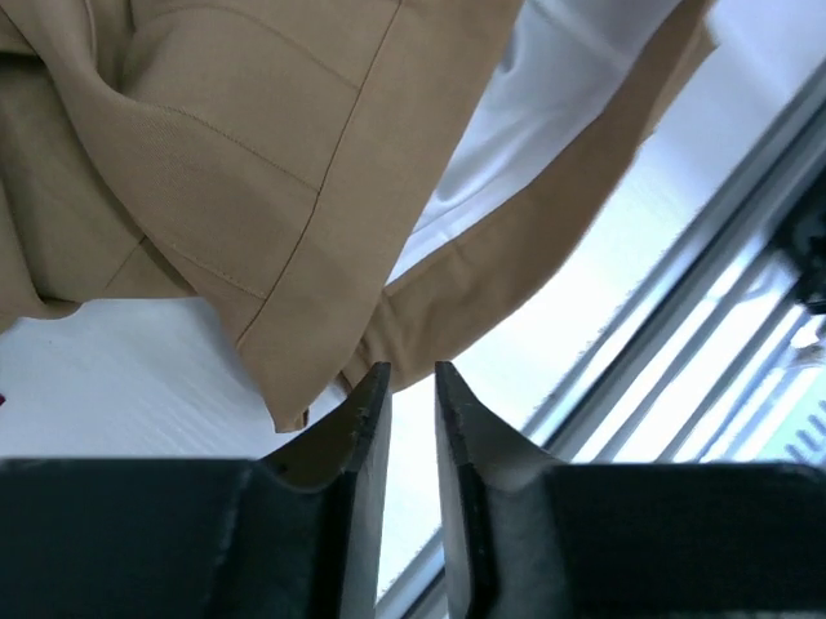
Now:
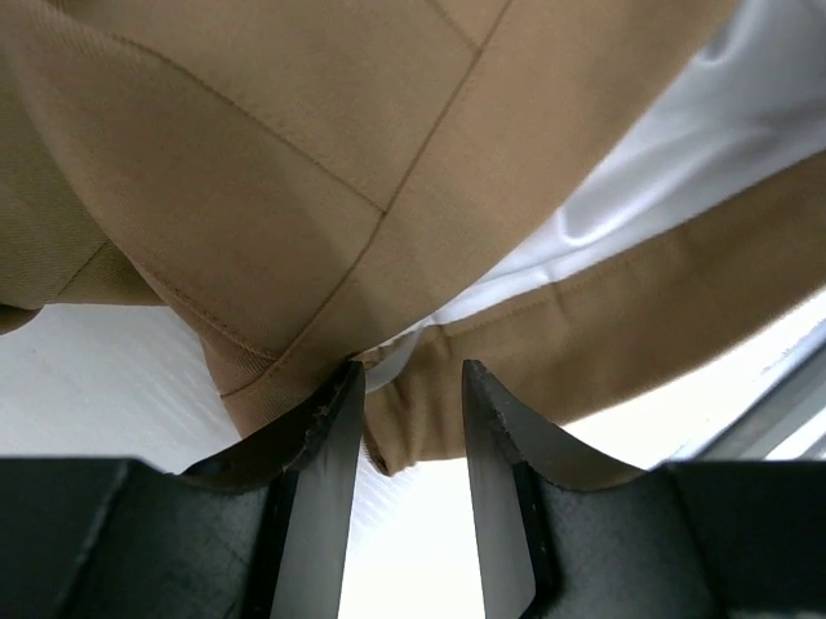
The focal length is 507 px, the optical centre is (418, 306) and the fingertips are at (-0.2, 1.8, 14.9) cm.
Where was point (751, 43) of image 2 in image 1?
[530, 56]
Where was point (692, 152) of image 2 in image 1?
[521, 132]
